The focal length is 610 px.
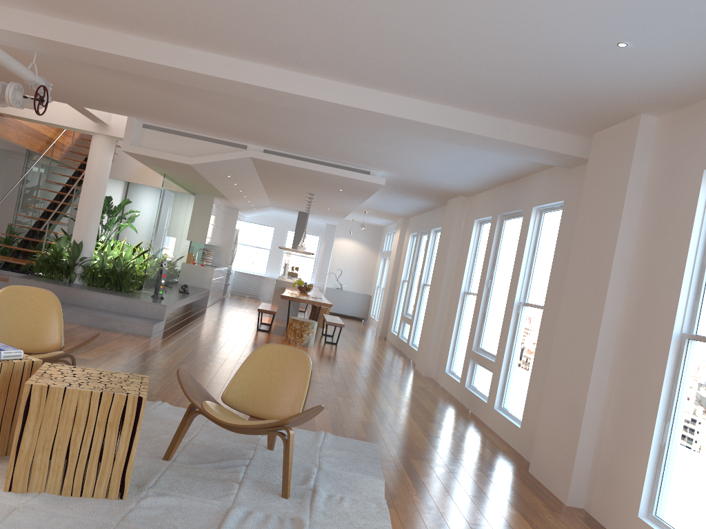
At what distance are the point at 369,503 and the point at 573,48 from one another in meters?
2.85

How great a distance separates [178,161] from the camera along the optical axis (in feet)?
25.8

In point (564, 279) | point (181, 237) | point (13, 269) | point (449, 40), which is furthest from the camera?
point (181, 237)

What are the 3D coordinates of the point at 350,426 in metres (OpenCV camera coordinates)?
(-0.02, 1.40, 5.27)

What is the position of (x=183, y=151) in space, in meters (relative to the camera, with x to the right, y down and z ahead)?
(-2.23, -1.49, 8.01)

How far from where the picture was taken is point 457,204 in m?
9.00

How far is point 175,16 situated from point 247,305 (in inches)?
438

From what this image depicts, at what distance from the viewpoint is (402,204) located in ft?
37.0

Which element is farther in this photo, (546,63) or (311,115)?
(311,115)

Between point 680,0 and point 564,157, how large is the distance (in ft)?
8.29

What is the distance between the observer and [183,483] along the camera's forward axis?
11.0ft

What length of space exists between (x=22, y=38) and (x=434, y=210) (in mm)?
7588

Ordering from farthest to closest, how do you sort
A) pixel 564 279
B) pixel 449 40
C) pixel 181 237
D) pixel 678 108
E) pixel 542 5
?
pixel 181 237 → pixel 564 279 → pixel 678 108 → pixel 449 40 → pixel 542 5

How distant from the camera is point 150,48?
478 centimetres

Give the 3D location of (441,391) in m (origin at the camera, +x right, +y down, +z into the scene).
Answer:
(1.15, 1.66, 7.97)

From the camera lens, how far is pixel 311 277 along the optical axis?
18.0 m

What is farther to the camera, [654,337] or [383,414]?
[383,414]

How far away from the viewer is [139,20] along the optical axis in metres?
4.39

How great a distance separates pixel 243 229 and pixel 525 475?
44.0 feet

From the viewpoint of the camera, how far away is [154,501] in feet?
9.91

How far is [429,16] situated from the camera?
341cm

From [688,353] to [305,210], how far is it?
11.6 meters

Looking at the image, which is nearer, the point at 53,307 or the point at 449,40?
the point at 449,40
